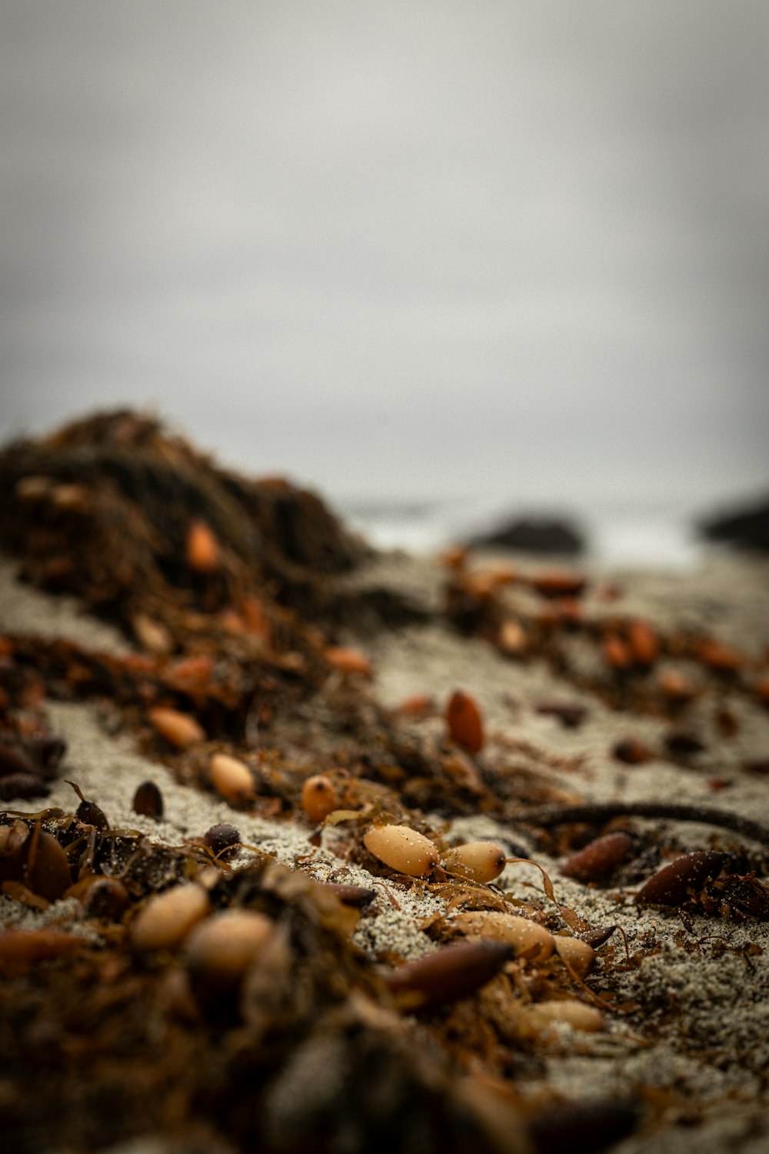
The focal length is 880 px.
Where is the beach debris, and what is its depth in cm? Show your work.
Position in the image: (448, 973)
Endpoints: (393, 992), (512, 948)
Span in pixels = √((512 - 393)² + (992 - 948)²) = 127 px
True span ≈ 4.8 cm
Depth = focal length × true span / span in pixels = 880 × 4.8 / 127 = 33.3 cm
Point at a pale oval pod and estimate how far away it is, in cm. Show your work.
Position in the image: (507, 932)
Endpoints: (452, 918), (554, 946)
Span in pixels = √((554 - 452)² + (946 - 918)²) = 106 px
True span ≈ 4.4 cm
Depth = focal length × true span / span in pixels = 880 × 4.4 / 106 = 36.5 cm
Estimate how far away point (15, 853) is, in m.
0.355
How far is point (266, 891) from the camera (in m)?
0.328
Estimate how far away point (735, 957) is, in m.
0.371
